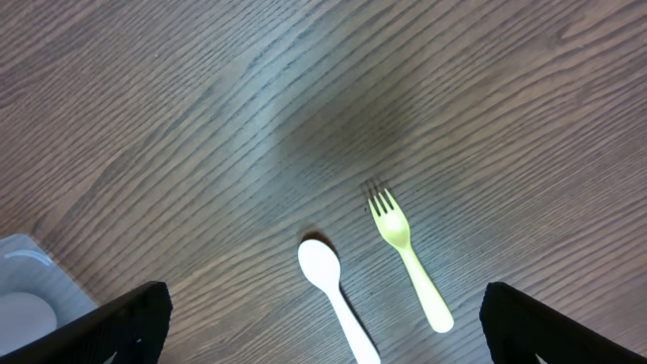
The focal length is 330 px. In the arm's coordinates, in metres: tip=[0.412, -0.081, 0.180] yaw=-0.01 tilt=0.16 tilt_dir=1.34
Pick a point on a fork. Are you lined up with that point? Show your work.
Fork: pixel (389, 217)
Where the gripper would land: (314, 162)
Error right in the picture: about 0.063 m
Error up in the picture: about -0.047 m
Picture right, in the arm's axes = (cos(yaw), sin(yaw)) = (cos(-0.01), sin(-0.01)) = (1.000, -0.010)
Picture up, in the arm's axes = (-sin(yaw), cos(yaw)) = (0.010, 1.000)
Move = error right * picture right + error up * picture up = 0.063 * (1.000, -0.010) + (-0.047) * (0.010, 1.000) = (0.063, -0.048) m
Target = tip + move = (0.412, -0.081) + (0.063, -0.048) = (0.475, -0.129) m
Length of the move = sqrt(0.063^2 + (-0.048)^2) = 0.079 m
Lined up (within 0.02 m)? 0.079 >= 0.02, so no
